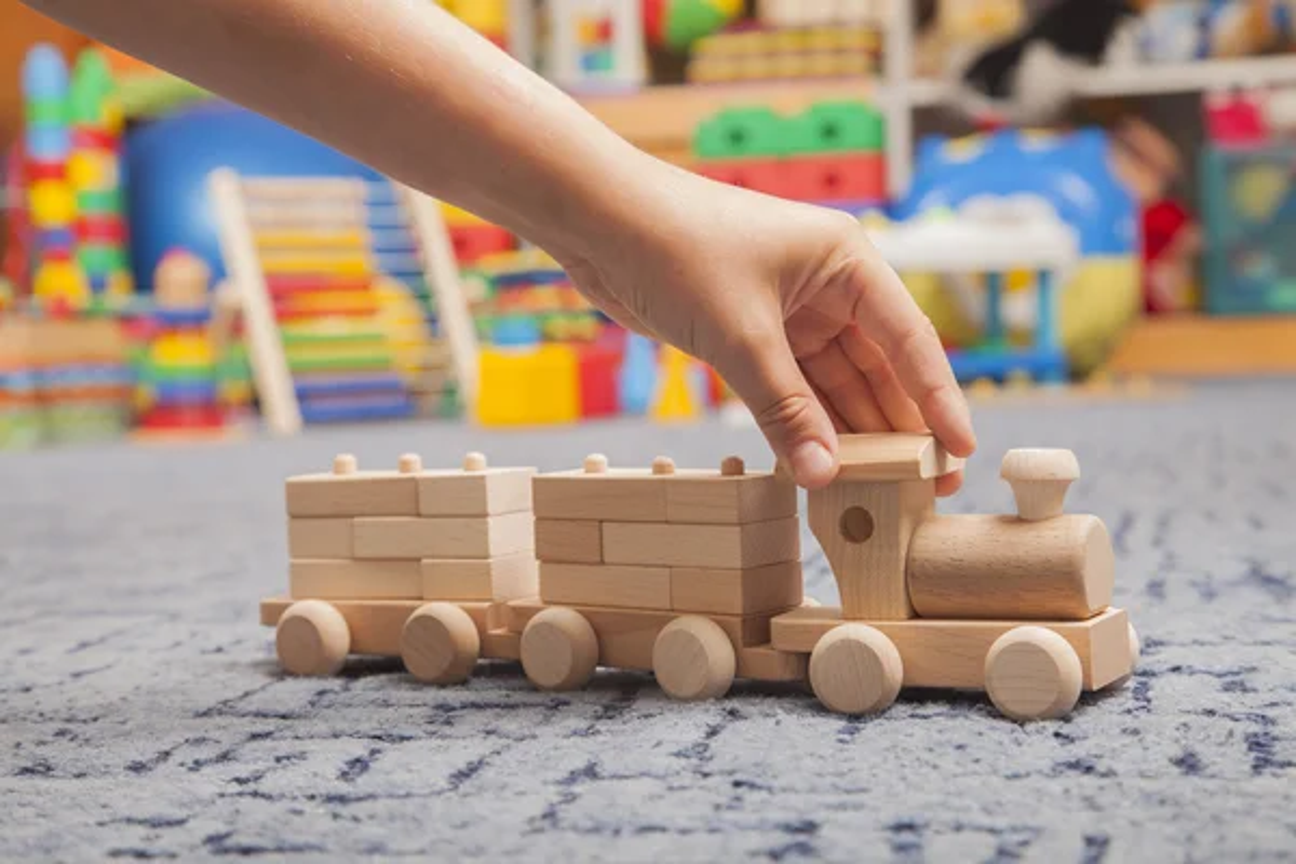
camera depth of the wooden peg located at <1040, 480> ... 94.4 centimeters
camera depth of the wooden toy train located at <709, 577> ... 98.2 centimeters
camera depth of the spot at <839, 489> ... 96.7 centimeters
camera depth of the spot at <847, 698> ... 92.2 centimeters
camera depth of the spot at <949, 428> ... 96.5 centimeters
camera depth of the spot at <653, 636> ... 99.1 centimeters
